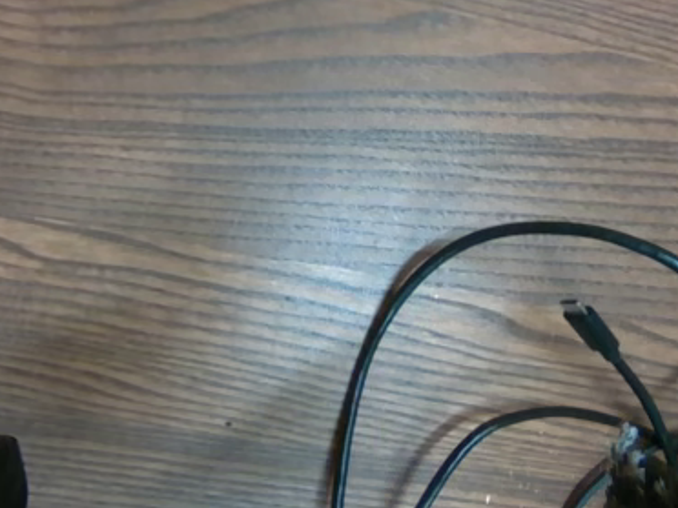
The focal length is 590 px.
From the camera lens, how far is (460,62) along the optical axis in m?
0.262

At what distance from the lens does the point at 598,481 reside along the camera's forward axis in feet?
0.837

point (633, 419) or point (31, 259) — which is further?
point (633, 419)

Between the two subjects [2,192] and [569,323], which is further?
[569,323]

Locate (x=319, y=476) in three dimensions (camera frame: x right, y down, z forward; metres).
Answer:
(-0.008, 0.090, 0.236)

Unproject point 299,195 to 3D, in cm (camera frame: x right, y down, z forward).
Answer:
(-1.6, -2.4, 24.5)

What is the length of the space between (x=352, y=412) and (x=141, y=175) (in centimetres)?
12.7

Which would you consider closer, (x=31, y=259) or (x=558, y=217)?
(x=31, y=259)

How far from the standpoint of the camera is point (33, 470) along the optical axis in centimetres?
21.8

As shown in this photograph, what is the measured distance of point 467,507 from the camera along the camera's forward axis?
0.246 metres

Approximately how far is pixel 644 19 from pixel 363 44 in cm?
13.6

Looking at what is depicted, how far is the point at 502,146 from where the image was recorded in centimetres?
26.2

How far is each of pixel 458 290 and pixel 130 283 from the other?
13.4cm

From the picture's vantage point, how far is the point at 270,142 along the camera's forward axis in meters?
0.245

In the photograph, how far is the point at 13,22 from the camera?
0.231 metres

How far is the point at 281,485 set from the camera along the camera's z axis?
23.3 centimetres

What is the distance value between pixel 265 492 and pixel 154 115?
0.515 feet

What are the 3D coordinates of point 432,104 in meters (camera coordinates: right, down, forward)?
(0.040, -0.064, 0.258)

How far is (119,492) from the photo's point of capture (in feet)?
0.731

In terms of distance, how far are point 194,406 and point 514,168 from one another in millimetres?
169

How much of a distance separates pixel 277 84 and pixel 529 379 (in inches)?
6.48
